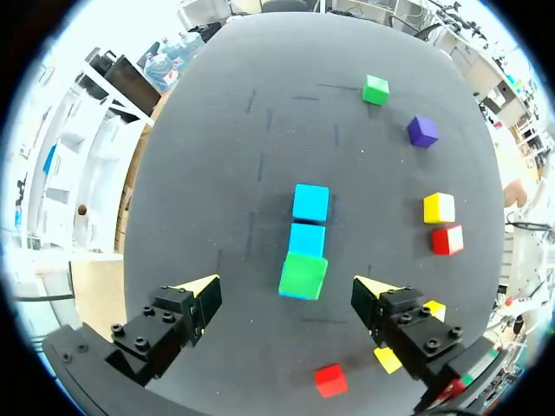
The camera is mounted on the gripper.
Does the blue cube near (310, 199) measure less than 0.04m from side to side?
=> Yes
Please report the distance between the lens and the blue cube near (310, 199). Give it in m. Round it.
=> I'd estimate 0.16m.
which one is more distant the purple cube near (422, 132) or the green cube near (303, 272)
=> The purple cube lies farther out.
